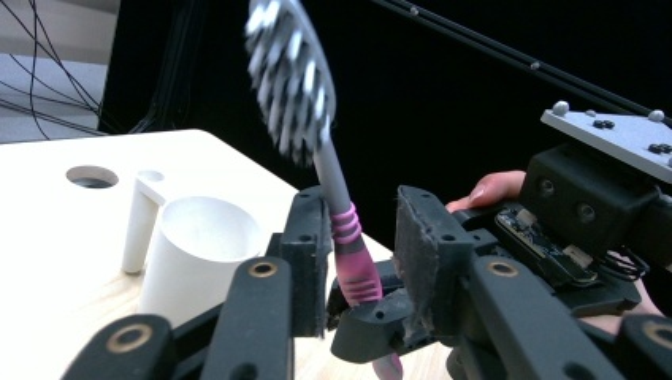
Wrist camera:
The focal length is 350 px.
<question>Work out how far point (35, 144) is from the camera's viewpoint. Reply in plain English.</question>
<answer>Point (35, 144) appears at a camera distance of 15.4 inches.</answer>
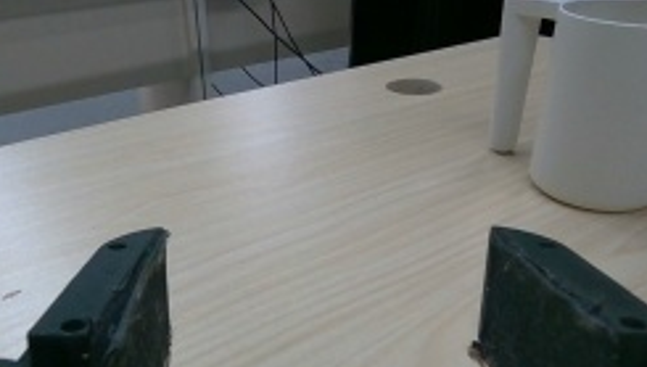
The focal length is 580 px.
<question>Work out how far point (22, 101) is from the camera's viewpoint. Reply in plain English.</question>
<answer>Point (22, 101) appears at a camera distance of 55.1 inches.</answer>
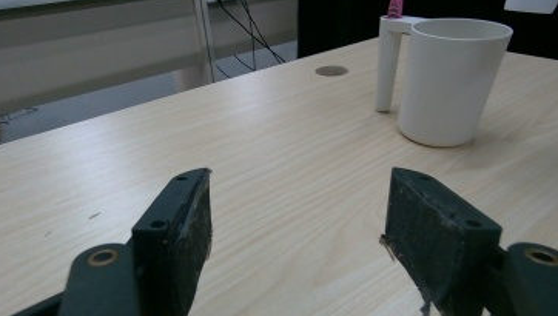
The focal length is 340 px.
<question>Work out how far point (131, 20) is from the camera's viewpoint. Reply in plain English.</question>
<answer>Point (131, 20) appears at a camera distance of 53.3 inches.</answer>
